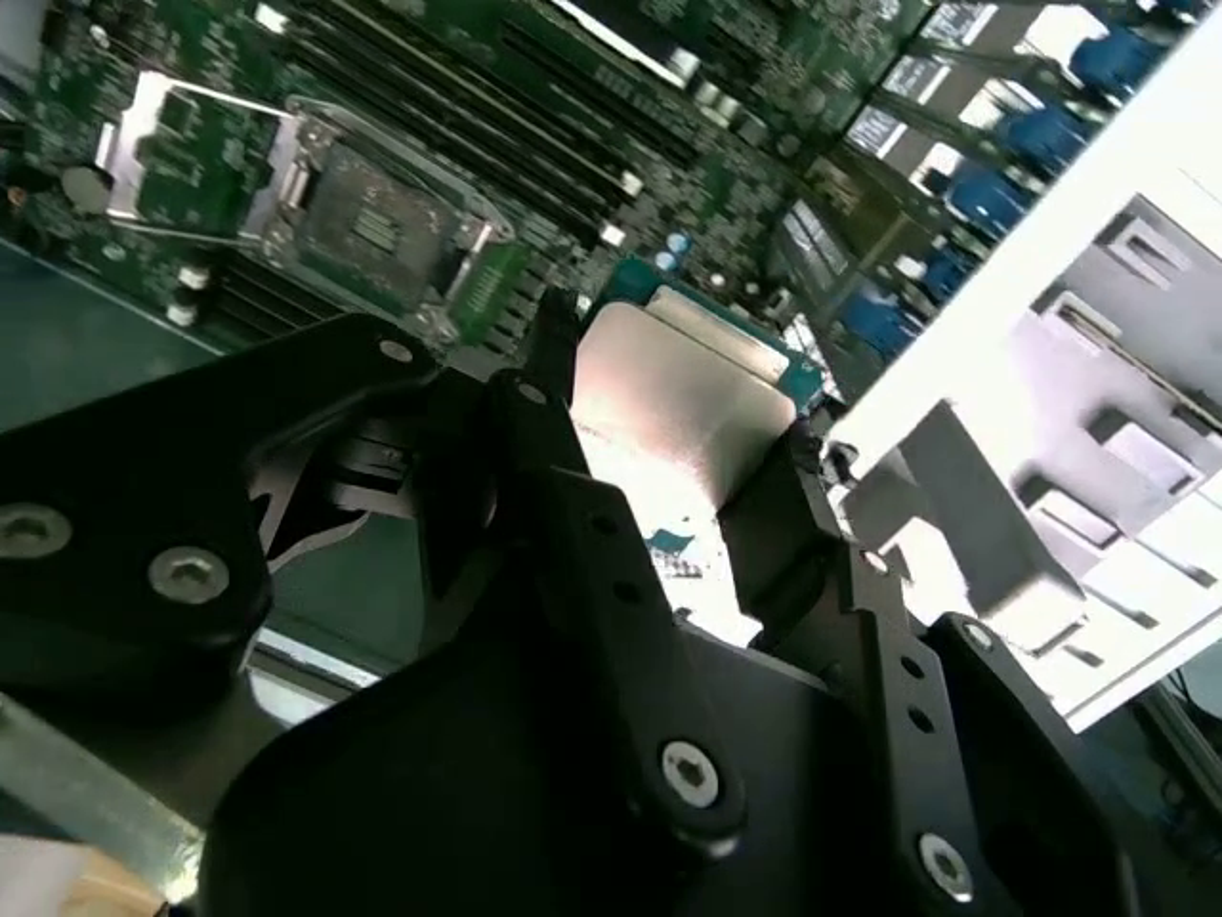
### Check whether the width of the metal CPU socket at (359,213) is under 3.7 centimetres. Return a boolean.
False

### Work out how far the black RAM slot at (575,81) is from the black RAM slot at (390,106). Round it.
8 centimetres

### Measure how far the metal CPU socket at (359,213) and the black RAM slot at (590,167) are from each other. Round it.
10 centimetres

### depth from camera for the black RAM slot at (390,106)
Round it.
30 centimetres

